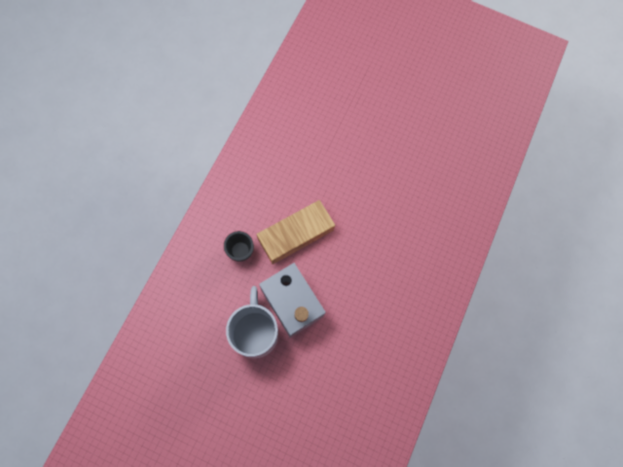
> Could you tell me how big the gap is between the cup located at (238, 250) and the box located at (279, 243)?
0.01 meters.
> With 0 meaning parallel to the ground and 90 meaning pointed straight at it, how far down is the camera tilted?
74 degrees.
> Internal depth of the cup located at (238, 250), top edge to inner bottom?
0.04 meters.
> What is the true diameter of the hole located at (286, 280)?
0.02 meters.
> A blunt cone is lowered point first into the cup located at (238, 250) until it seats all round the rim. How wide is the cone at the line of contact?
0.04 meters.
